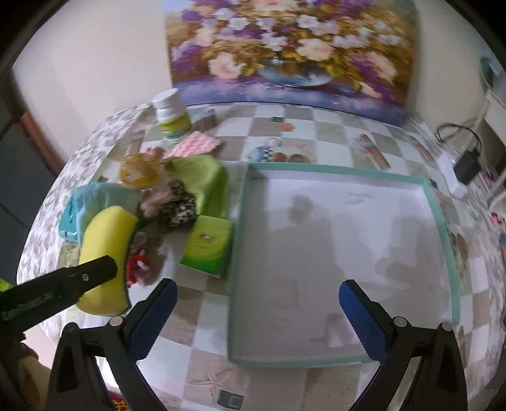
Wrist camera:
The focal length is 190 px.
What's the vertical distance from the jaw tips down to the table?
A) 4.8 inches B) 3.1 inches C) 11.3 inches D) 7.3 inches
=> B
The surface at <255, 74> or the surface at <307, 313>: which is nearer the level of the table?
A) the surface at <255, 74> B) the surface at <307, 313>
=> B
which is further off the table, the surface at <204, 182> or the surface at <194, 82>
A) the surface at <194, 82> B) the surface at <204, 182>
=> A
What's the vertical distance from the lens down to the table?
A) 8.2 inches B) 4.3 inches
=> A
